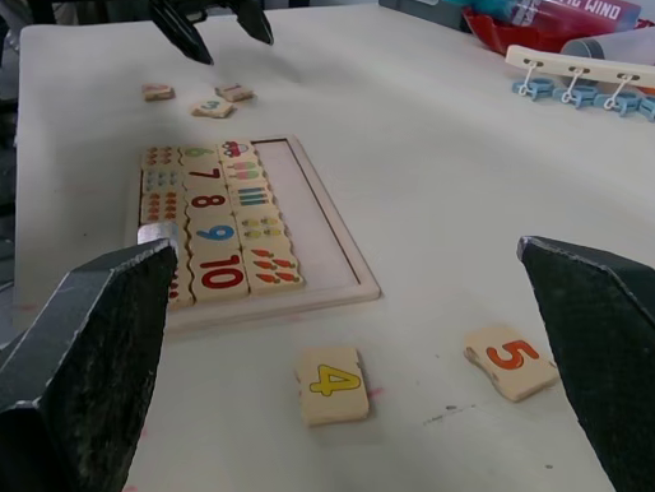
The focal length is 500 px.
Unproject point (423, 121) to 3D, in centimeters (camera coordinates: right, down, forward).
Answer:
(8.4, -11.0, 43.8)

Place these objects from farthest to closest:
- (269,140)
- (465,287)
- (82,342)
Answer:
(269,140) > (465,287) > (82,342)

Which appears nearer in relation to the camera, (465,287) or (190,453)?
(190,453)

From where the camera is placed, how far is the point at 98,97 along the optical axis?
0.472m

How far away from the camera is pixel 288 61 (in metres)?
0.572

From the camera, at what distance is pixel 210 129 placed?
414 mm

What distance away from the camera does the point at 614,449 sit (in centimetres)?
7.8

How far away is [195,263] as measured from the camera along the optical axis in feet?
0.868

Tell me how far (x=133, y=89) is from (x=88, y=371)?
1.609 ft

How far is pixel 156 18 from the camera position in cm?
46.1

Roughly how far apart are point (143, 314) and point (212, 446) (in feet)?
0.395

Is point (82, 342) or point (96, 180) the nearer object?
point (82, 342)

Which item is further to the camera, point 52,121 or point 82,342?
point 52,121

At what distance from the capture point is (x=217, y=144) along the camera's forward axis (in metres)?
0.384

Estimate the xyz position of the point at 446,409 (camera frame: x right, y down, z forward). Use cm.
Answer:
(4.7, 6.6, 20.4)

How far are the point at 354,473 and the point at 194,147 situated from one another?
27.7 cm

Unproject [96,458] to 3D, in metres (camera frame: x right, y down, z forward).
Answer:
(-0.031, 0.028, 0.065)

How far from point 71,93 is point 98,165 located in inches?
6.89

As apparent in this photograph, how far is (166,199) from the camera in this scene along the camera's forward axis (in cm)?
31.7

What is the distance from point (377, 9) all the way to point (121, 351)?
2.854ft

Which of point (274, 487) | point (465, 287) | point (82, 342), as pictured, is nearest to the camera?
point (82, 342)

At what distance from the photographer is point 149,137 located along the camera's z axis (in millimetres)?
400

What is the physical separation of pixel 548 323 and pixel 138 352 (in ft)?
0.245
